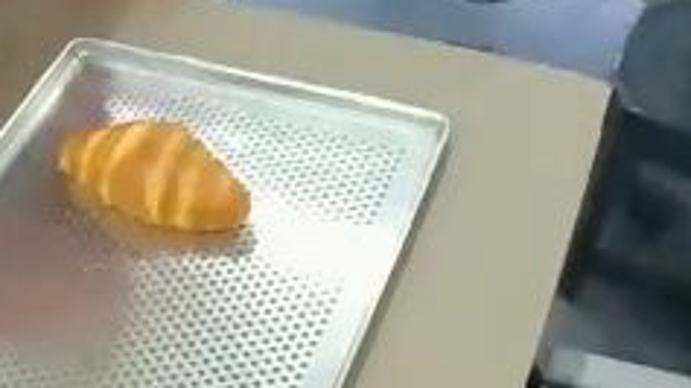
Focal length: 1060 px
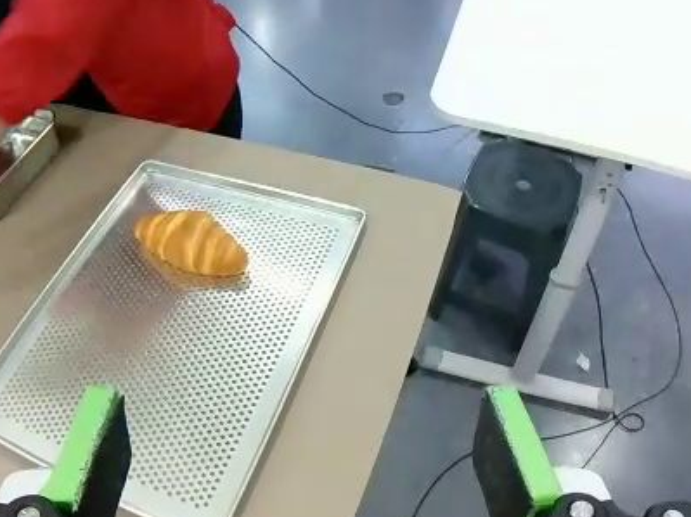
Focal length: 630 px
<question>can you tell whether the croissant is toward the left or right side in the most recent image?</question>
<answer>Left.</answer>
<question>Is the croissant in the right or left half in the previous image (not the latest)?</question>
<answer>Left.</answer>
